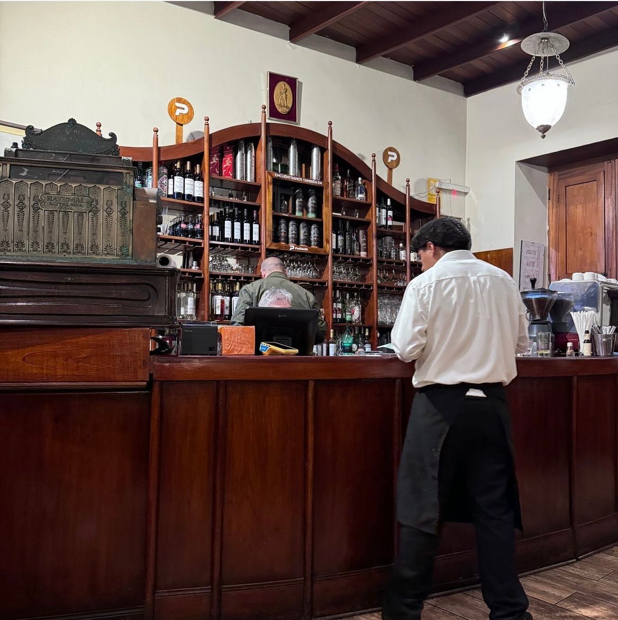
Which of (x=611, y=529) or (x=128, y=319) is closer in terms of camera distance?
(x=128, y=319)

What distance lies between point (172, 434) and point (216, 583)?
1.92 ft

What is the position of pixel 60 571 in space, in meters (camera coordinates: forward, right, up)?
(2.14, -0.88, -0.93)

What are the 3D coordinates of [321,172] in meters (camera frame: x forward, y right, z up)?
(5.65, 0.12, 1.29)

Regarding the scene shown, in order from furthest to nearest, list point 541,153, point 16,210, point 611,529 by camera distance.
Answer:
point 541,153 > point 611,529 > point 16,210

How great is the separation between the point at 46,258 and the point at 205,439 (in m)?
0.87

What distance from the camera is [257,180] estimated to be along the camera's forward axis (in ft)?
17.2

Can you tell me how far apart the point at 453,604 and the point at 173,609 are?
118 centimetres

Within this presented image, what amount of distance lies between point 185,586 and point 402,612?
804 mm

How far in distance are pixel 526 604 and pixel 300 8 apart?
5206 mm

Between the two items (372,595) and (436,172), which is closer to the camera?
(372,595)

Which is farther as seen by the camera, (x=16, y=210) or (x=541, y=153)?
(x=541, y=153)

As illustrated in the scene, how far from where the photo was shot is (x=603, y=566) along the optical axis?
305cm

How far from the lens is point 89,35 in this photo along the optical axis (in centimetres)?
492

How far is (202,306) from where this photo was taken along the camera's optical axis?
4.89 meters

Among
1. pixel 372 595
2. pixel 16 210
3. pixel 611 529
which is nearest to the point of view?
pixel 16 210

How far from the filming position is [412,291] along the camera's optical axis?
2.21 metres

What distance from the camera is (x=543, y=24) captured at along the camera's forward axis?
570cm

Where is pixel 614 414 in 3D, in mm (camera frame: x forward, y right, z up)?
(3508, 1776, -609)

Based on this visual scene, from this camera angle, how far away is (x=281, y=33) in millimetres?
5891

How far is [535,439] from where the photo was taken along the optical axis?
3.01 m

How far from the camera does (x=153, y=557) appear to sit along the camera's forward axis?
220 cm

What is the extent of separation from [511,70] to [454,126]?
0.84 metres
